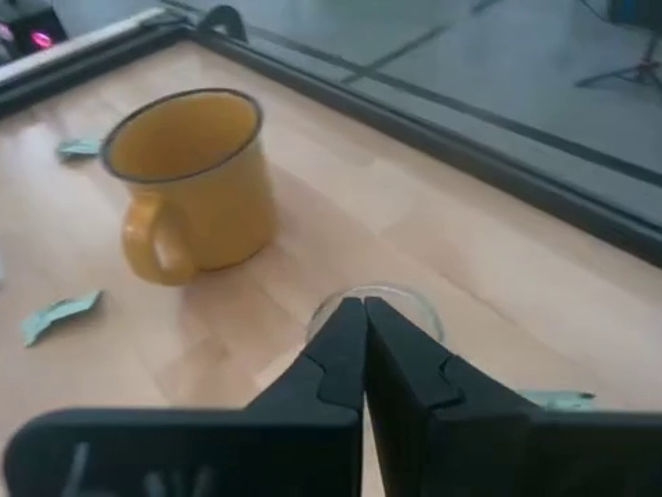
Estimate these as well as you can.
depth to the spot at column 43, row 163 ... 0.473 m
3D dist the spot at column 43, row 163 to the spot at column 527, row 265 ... 0.487 m
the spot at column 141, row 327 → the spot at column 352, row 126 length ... 0.275 m
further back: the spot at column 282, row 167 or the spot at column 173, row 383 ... the spot at column 282, row 167
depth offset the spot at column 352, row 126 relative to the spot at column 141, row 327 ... 0.142 m
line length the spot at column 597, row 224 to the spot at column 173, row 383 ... 0.306 m
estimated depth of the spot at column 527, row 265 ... 0.311 m
